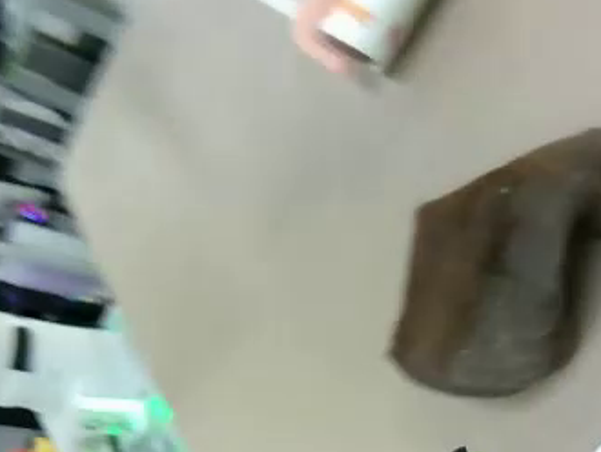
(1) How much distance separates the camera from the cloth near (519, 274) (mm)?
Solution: 290
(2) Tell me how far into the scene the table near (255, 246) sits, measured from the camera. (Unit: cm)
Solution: 51.5
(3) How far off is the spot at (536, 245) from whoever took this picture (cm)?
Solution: 28.5
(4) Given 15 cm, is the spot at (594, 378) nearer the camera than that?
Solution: no
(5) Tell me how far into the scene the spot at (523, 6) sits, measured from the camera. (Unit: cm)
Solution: 38.5
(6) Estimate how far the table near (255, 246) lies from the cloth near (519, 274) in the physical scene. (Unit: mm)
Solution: 261
